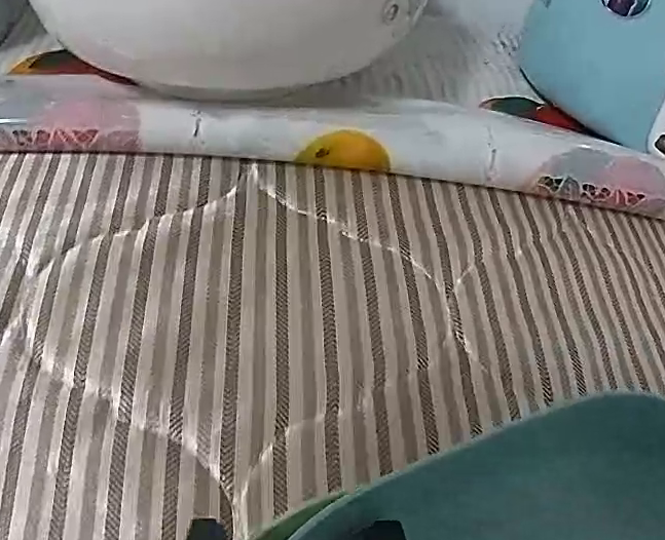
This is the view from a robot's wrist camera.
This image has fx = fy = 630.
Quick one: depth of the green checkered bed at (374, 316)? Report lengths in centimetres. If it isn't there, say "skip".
skip
what is distance of pixel (85, 15) to the camera
Report lengths in centimetres.
21.4 centimeters
Locate the fruit-print mat with one point. If it isn't there, say "skip".
(205, 139)
